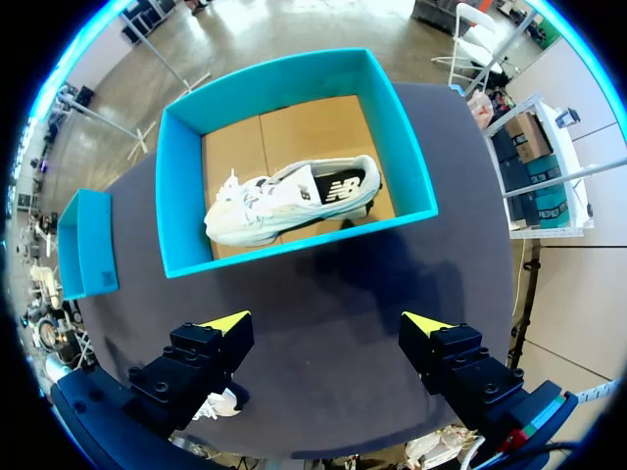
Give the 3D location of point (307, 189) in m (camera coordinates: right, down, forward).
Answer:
(-0.025, -0.064, 0.252)

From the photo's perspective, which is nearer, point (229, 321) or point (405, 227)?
point (229, 321)

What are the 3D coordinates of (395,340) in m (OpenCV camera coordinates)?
(0.136, 0.198, 0.363)

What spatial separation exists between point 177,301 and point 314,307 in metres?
0.32

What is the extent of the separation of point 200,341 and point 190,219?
313mm

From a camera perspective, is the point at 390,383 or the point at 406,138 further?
the point at 390,383

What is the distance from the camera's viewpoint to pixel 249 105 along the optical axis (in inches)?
12.55

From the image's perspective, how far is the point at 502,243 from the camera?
1.197ft

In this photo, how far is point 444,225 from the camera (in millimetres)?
364

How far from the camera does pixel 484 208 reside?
1.196ft

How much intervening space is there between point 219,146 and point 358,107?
299mm

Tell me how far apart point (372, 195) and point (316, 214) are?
0.267 feet

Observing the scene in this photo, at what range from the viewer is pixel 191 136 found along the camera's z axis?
31.7cm

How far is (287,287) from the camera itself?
1.189ft

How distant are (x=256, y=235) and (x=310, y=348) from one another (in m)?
0.24

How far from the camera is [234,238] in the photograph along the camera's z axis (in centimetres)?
29.9

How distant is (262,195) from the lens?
26.7cm

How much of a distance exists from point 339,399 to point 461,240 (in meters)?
0.43

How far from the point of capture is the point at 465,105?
367 millimetres

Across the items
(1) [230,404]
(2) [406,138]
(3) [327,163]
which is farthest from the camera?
(1) [230,404]

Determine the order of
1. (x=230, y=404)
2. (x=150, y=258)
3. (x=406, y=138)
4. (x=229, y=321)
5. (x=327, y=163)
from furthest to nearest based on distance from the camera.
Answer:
(x=150, y=258), (x=230, y=404), (x=327, y=163), (x=406, y=138), (x=229, y=321)

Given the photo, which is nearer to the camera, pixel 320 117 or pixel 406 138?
pixel 406 138

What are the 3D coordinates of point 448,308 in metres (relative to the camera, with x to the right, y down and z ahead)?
(0.254, 0.143, 0.363)
